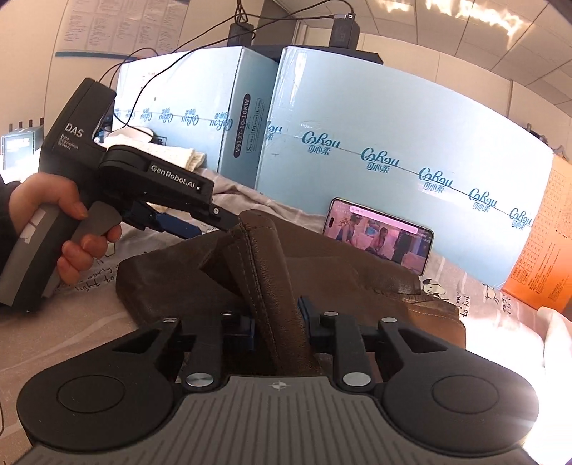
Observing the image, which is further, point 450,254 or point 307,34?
point 307,34

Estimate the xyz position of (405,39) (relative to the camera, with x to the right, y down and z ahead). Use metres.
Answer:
(1.869, -2.919, 2.780)

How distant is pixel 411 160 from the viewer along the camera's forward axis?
1.090 ft

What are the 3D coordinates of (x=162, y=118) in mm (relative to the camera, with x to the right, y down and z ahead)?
(-253, -261, 503)

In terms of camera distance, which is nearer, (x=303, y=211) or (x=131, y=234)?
(x=131, y=234)

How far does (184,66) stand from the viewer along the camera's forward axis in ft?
1.41

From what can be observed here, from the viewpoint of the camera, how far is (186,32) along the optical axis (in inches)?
75.51

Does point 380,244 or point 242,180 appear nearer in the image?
point 380,244

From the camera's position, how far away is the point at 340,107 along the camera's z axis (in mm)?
337

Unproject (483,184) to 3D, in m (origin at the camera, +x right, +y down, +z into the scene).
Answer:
(0.305, -0.079, 0.306)

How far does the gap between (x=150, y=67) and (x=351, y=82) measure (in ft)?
1.55

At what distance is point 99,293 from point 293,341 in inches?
7.11

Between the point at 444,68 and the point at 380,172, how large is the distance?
4.06m

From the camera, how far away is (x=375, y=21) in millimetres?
2583

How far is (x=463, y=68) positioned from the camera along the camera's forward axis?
2579 mm

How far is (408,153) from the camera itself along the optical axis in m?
0.33

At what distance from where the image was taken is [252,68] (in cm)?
39.6

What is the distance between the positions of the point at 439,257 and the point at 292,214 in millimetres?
235

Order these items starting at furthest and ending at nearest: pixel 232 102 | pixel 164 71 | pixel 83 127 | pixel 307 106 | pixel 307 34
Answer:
pixel 307 34, pixel 164 71, pixel 232 102, pixel 307 106, pixel 83 127

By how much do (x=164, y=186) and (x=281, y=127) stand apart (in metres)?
0.26

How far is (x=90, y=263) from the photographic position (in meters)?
0.16

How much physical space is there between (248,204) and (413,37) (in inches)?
159.98

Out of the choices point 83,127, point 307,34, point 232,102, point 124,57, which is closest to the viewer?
point 83,127
